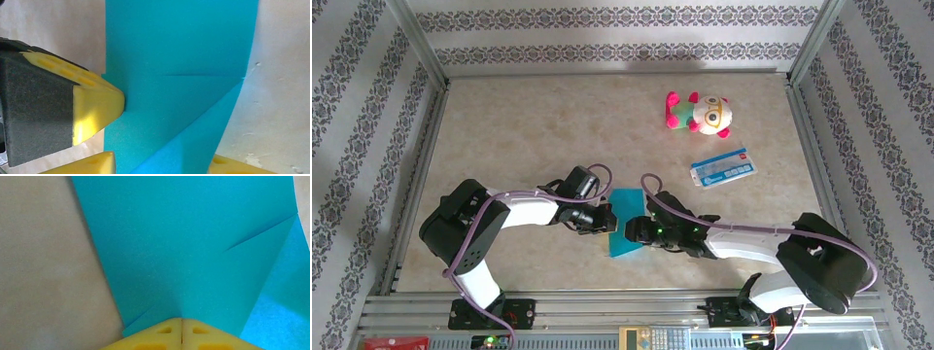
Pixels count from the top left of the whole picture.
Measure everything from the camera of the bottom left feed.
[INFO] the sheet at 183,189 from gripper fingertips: 5.5 cm
